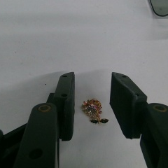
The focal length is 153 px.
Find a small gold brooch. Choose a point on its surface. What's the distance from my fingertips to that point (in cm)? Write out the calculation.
Where the fingertips would meet: at (96, 86), depth ≈ 11.2 cm
Small gold brooch: at (93, 110), depth ≈ 11.1 cm
Ahead = object depth − fingertip depth = 11.1 − 11.2 = -0.1 cm
Right of the fingertips ≈ -0.2 cm
Down from the fingertips ≈ 1.8 cm
Straight-line distance = √(ahead² + right² + down²) = √((-0.1)² + (-0.2)² + 1.8²) = 1.8 cm
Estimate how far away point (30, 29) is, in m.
0.11
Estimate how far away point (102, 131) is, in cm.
11.6
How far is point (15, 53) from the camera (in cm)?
10.4
